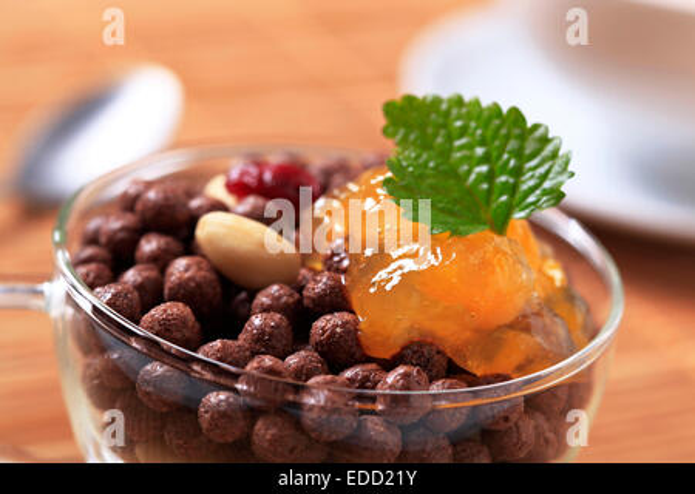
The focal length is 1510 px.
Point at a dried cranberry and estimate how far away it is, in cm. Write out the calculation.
Pixel: (272, 181)
Edge pixels: (227, 178), (320, 186)
Size in pixels = sqrt((320 - 227)^2 + (186 - 178)^2) = 93 px
Real size ≈ 1.7 cm
Distance = focal length * real size / size in pixels = 1510 * 1.7 / 93 = 27.6 cm
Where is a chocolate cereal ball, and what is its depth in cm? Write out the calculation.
Pixel: (283, 440)
Edge pixels: (254, 429), (325, 456)
Size in pixels = sqrt((325 - 254)^2 + (456 - 429)^2) = 76 px
Real size ≈ 1.1 cm
Distance = focal length * real size / size in pixels = 1510 * 1.1 / 76 = 21.9 cm
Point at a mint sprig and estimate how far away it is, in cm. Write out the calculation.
Pixel: (471, 162)
Edge pixels: (383, 133), (561, 186)
Size in pixels = sqrt((561 - 383)^2 + (186 - 133)^2) = 186 px
Real size ≈ 3.2 cm
Distance = focal length * real size / size in pixels = 1510 * 3.2 / 186 = 26.0 cm
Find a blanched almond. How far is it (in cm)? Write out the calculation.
Pixel: (247, 250)
Edge pixels: (196, 227), (297, 274)
Size in pixels = sqrt((297 - 196)^2 + (274 - 227)^2) = 111 px
Real size ≈ 1.9 cm
Distance = focal length * real size / size in pixels = 1510 * 1.9 / 111 = 25.8 cm
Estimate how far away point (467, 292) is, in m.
0.24
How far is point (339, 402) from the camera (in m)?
0.22
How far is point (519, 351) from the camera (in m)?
0.24
